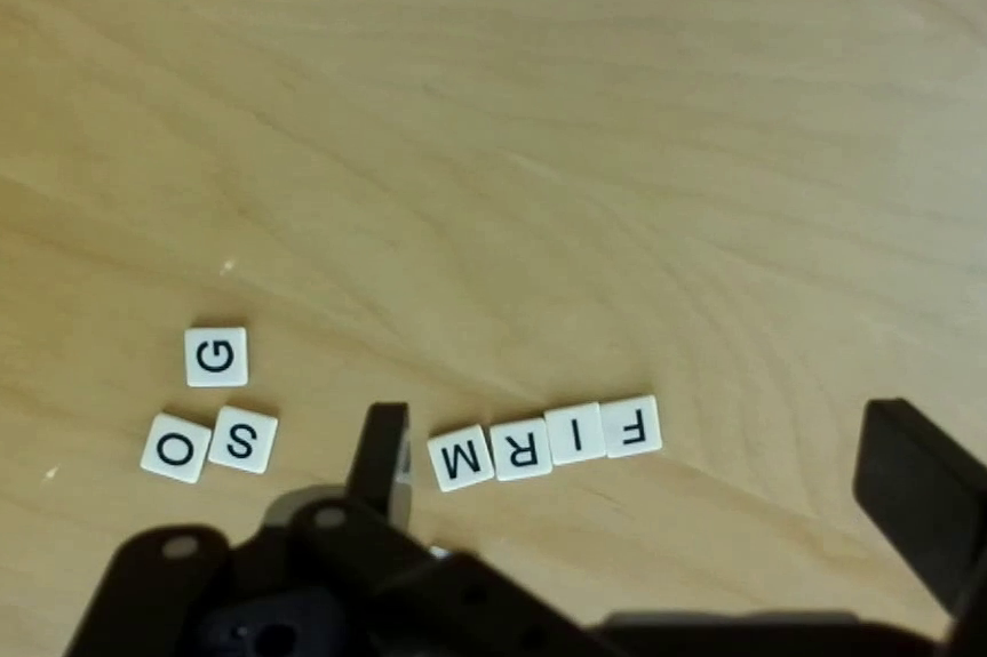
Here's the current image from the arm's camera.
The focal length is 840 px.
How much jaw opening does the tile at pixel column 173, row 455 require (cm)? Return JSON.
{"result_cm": 2}
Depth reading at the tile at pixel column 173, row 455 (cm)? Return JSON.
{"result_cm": 27}
